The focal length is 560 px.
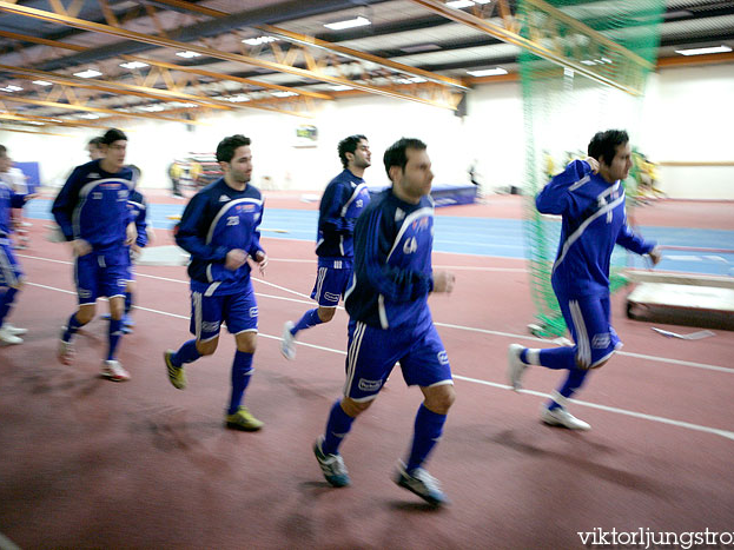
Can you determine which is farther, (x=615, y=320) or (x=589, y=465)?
(x=615, y=320)

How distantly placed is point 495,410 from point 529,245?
2.96 m

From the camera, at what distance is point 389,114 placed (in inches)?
1273

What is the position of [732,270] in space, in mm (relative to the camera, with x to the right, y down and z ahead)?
(6597, -86, 9979)

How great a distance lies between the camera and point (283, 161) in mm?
38638

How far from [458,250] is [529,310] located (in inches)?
213

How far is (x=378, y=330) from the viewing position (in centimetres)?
291

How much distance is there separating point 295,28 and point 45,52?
10.3 metres

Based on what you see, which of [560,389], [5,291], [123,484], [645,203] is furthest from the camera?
[645,203]

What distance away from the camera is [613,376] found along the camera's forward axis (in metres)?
5.18

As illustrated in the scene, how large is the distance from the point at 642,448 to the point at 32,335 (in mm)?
6693

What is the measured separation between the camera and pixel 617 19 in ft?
24.3

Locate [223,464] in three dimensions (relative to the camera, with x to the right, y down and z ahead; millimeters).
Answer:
(-937, 1239, 3684)

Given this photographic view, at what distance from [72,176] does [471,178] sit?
25.3 m

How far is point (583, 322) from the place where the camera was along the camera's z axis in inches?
148

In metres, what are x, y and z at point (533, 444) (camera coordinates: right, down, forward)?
(1.16, 1.19, 3.90)

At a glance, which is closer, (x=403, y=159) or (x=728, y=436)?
(x=403, y=159)

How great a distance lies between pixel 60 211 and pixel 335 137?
31.1 metres

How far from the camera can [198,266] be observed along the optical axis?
3.99 metres

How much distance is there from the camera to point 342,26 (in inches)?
751

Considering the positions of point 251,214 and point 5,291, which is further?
point 5,291

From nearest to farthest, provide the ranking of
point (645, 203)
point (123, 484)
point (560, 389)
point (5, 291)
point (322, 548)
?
point (322, 548) → point (123, 484) → point (560, 389) → point (5, 291) → point (645, 203)

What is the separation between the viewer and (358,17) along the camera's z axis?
18026 mm
